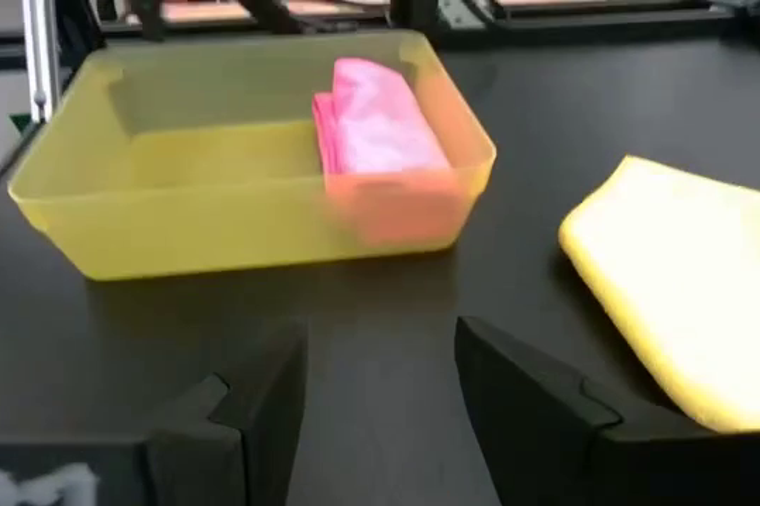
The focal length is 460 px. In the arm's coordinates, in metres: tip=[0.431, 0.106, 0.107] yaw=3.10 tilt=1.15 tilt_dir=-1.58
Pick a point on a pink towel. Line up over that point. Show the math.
Pink towel: pixel (392, 189)
Going straight down, the gripper lands at: (377, 495)
Gap right in the picture: about 0.016 m
Gap up in the picture: about 0.134 m
Picture right, in the arm's axes = (cos(yaw), sin(yaw)) = (cos(3.10), sin(3.10)) = (-0.999, 0.042)
Picture up, in the arm's axes = (-sin(yaw), cos(yaw)) = (-0.042, -0.999)
Move = gap right * picture right + gap up * picture up = 0.016 * (-0.999, 0.042) + 0.134 * (-0.042, -0.999) = (-0.022, -0.133) m
New position = tip + move = (0.431, 0.106) + (-0.022, -0.133) = (0.409, -0.027) m
Distance to move = sqrt((-0.022)^2 + (-0.133)^2) = 0.135 m
Already lined up (within 0.02 m)? 0.135 >= 0.02, so no
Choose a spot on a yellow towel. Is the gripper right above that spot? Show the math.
Yellow towel: pixel (674, 234)
Going straight down, the gripper lands at: (377, 495)
Gap right in the picture: about 0.186 m
Gap up in the picture: about 0.138 m
Picture right, in the arm's axes = (cos(yaw), sin(yaw)) = (cos(3.10), sin(3.10)) = (-0.999, 0.042)
Picture up, in the arm's axes = (-sin(yaw), cos(yaw)) = (-0.042, -0.999)
Move = gap right * picture right + gap up * picture up = 0.186 * (-0.999, 0.042) + 0.138 * (-0.042, -0.999) = (-0.192, -0.130) m
New position = tip + move = (0.431, 0.106) + (-0.192, -0.130) = (0.239, -0.024) m
Distance to move = sqrt((-0.192)^2 + (-0.130)^2) = 0.232 m
Lined up (within 0.02 m)? 0.232 >= 0.02, so no
